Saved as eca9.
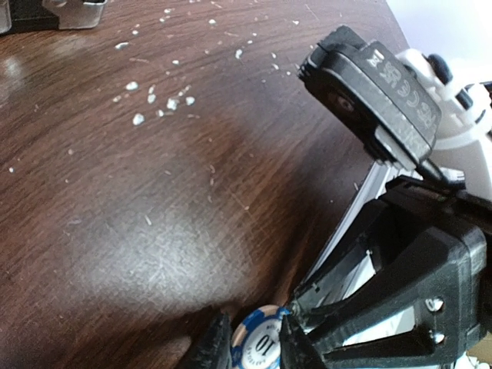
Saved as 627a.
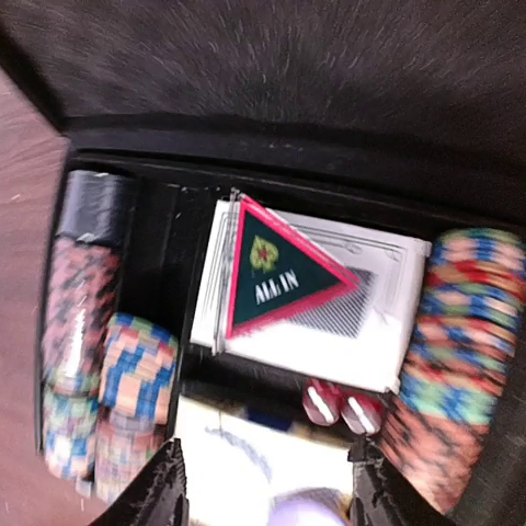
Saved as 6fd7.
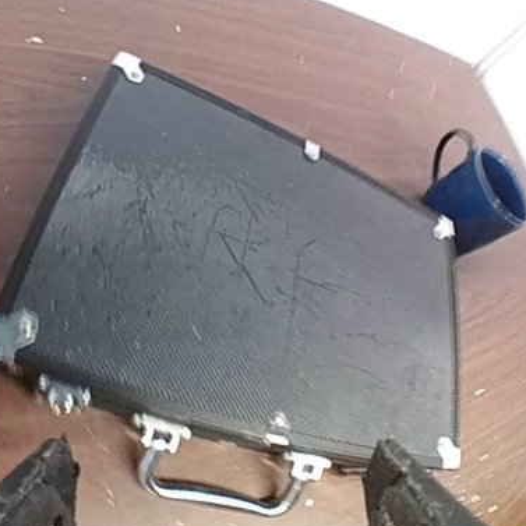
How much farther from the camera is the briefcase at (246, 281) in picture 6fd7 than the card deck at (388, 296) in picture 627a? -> 11.2 cm
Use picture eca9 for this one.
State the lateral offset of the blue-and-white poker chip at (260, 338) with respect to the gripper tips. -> 0.2 cm right
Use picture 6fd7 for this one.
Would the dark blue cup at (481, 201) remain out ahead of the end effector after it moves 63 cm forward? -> no
